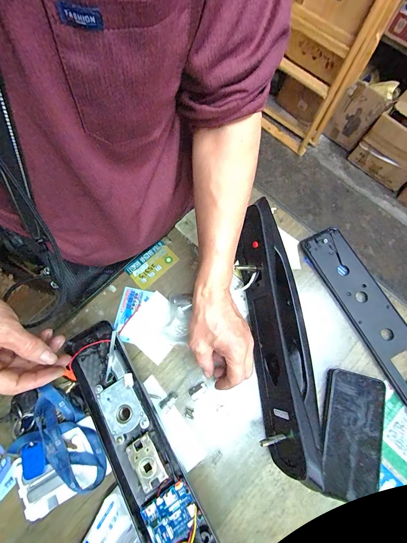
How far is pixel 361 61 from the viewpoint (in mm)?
1174

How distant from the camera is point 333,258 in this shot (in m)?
0.45

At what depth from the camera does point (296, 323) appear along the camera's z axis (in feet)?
1.23

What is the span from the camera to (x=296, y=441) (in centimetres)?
32.0

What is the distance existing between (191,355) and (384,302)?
13.11 inches

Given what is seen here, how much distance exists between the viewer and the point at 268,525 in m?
0.36

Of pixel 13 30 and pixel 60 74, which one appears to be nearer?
pixel 13 30

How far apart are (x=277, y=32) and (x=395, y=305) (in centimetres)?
43.0

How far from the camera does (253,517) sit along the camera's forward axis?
35.8cm

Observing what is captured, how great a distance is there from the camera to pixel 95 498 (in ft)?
1.21

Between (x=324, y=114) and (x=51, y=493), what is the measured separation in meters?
1.80

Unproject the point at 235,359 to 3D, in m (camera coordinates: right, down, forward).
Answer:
(0.039, 0.108, 0.314)

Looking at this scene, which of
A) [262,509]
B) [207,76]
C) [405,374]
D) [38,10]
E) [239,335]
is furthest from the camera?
[405,374]

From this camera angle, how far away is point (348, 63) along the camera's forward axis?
1.13 m

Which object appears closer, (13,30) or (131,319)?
(13,30)

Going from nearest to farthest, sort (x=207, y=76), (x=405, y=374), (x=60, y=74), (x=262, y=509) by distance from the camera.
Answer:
(x=60, y=74)
(x=207, y=76)
(x=262, y=509)
(x=405, y=374)

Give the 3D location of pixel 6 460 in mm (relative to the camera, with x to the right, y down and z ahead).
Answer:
(-287, 276, 375)

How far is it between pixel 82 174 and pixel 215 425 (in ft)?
1.22

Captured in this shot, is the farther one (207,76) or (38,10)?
(207,76)

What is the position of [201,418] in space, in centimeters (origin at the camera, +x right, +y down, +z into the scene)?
(-0.2, 22.0, 38.3)

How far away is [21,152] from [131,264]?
0.847 ft

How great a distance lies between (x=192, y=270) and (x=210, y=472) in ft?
0.99

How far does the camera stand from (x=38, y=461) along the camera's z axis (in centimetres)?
34.5
